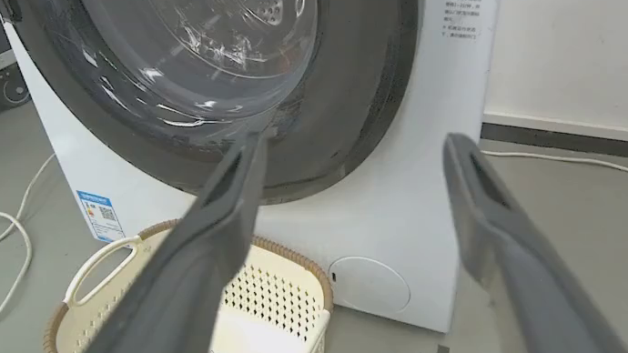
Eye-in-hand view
which is deeper the spot at (621, 122) or the spot at (167, 287)
Reply in plain English.
Of the spot at (621, 122) and the spot at (167, 287), the one farther from the camera is the spot at (621, 122).
Estimate how far from the lens the spot at (15, 136) is. Reply in plain English.
From the look of it, the spot at (15, 136) is 119.6 cm from the camera.
Of the spot at (599, 75) and the spot at (399, 344), which has the smaller depth? Reply in plain English.
Comparing how far the spot at (599, 75) and the spot at (399, 344) are from the camera, the nearer is the spot at (399, 344).
